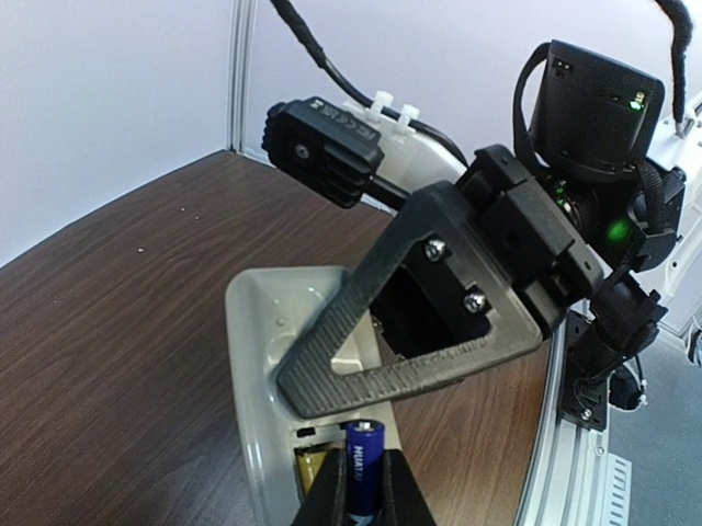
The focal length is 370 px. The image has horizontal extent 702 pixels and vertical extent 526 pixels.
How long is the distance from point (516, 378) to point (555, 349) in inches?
3.60

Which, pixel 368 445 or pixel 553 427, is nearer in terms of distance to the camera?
pixel 368 445

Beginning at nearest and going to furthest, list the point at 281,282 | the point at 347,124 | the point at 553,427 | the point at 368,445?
the point at 368,445 < the point at 281,282 < the point at 347,124 < the point at 553,427

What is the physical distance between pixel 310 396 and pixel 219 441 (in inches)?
9.70

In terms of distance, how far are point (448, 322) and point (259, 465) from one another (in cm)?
7.4

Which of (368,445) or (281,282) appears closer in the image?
(368,445)

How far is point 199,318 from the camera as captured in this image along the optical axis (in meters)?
0.383

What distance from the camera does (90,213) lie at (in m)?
0.491

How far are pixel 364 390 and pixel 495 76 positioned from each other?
54.9 cm

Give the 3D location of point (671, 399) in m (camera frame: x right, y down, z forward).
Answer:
(0.460, 0.185, 0.390)

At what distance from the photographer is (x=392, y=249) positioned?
0.374 ft

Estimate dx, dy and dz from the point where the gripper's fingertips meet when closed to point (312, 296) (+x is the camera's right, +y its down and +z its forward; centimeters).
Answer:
(-1.6, -4.6, 2.3)

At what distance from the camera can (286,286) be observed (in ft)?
0.379

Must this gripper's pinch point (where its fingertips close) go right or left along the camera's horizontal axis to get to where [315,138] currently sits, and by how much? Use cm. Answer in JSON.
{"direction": "left", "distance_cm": 1.9}

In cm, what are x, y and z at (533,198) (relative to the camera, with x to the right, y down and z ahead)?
(5.7, -2.5, 11.1)

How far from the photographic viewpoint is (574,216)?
0.520 feet

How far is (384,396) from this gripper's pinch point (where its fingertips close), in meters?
0.021

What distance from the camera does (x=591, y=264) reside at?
107mm

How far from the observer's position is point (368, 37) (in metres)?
0.542

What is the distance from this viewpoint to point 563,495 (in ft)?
0.930

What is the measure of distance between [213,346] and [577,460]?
40.8 cm

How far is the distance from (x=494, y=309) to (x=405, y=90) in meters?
0.555

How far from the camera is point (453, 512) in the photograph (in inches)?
10.57

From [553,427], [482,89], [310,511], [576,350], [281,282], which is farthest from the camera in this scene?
[482,89]

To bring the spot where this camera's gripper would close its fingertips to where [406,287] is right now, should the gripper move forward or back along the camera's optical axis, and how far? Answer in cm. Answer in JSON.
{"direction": "forward", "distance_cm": 4.4}

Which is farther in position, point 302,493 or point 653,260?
point 653,260

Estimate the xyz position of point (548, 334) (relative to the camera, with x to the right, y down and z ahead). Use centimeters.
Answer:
(6.1, 2.0, 10.9)
